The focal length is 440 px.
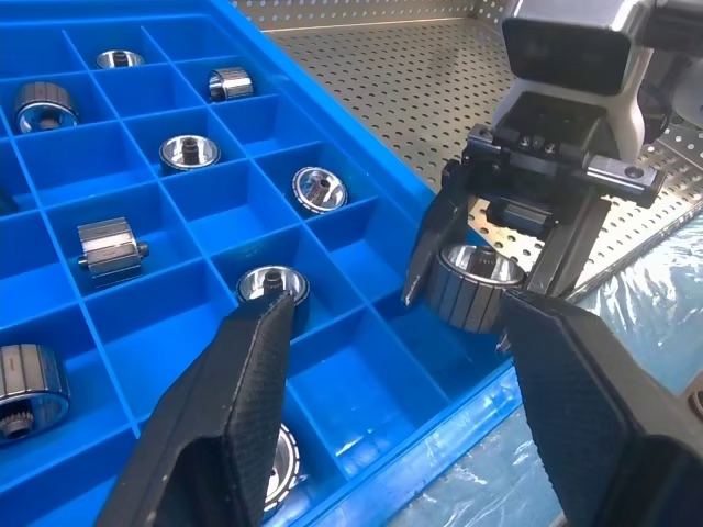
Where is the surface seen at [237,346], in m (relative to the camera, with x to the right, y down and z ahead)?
(-0.020, 0.014, 0.074)

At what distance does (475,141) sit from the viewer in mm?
187

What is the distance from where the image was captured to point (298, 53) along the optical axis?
433mm

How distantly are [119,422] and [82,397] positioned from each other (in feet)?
0.059

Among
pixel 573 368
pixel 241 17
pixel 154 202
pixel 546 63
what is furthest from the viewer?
pixel 241 17

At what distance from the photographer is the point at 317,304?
0.735ft

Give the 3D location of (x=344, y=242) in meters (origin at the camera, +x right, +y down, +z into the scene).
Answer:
(-0.006, -0.014, 0.252)

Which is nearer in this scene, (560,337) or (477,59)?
(560,337)

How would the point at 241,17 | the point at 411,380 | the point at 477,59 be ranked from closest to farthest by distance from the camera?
the point at 411,380 → the point at 241,17 → the point at 477,59

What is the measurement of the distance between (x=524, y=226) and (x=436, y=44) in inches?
16.43

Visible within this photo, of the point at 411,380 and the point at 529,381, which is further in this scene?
the point at 411,380

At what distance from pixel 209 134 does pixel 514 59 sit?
187 millimetres

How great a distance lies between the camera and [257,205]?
25.0 cm

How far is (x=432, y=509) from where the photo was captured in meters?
0.173

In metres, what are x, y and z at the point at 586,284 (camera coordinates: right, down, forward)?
(0.152, 0.012, 0.282)

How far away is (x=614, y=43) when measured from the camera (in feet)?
0.426

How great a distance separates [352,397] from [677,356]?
0.212 metres

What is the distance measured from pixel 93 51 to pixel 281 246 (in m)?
0.214

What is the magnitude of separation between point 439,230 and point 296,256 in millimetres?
86

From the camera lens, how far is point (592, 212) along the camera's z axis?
0.171 m

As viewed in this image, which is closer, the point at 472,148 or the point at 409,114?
the point at 472,148

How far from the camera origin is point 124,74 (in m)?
0.270

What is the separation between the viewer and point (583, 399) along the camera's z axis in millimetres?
68
